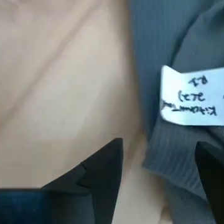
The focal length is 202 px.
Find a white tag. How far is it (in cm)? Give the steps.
Pixel: (200, 96)
Endpoints: (200, 125), (201, 70)
Span in the image = sqrt((201 - 200)**2 + (125 - 70)**2) = 55 px
True span ~ 4.1 cm
Depth = focal length * true span / span in the image = 202 * 4.1 / 55 = 15.1 cm
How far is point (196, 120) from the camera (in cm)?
14.1
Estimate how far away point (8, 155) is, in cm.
10.5
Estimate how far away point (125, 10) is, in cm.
14.9
